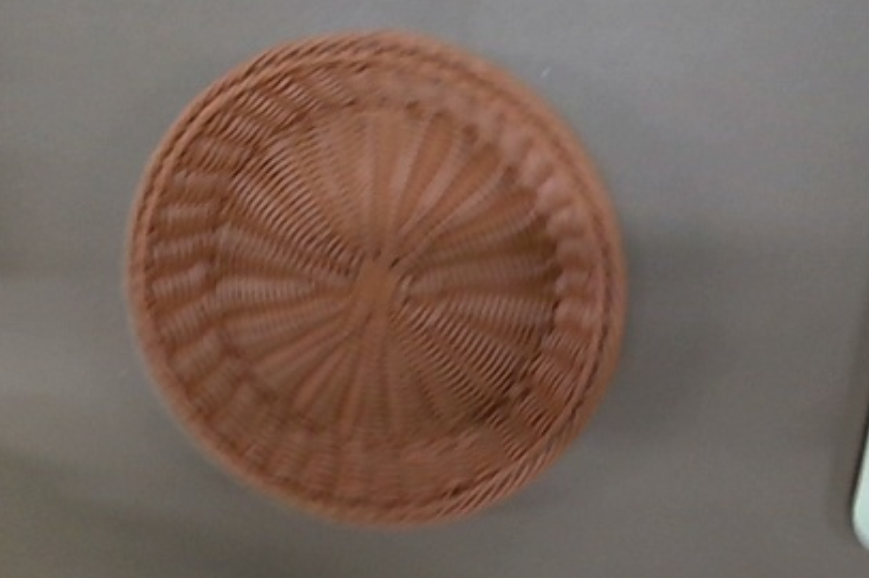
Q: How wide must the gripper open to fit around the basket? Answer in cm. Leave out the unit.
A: 28.9
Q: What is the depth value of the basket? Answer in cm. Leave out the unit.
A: 52.0
